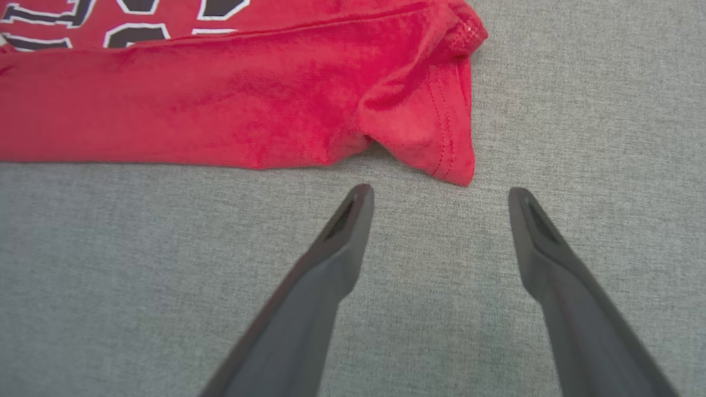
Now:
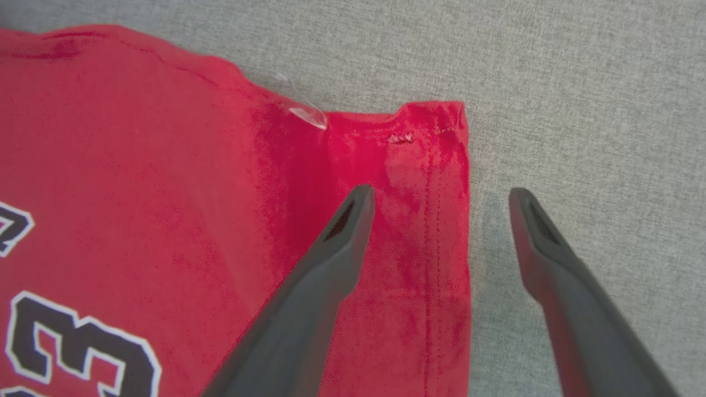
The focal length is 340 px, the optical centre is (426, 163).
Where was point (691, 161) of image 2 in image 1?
out of view
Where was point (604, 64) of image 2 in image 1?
out of view
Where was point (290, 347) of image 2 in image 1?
on the gripper
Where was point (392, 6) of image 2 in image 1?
out of view
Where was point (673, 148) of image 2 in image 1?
out of view
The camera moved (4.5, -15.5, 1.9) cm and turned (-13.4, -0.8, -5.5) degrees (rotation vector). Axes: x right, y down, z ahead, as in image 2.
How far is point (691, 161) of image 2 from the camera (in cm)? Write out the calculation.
Match in image 1: out of view, so can't triangulate
Depth ≈ 14.8 cm
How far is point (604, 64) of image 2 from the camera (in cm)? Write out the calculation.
Match in image 1: out of view, so can't triangulate
Depth ≈ 15.1 cm
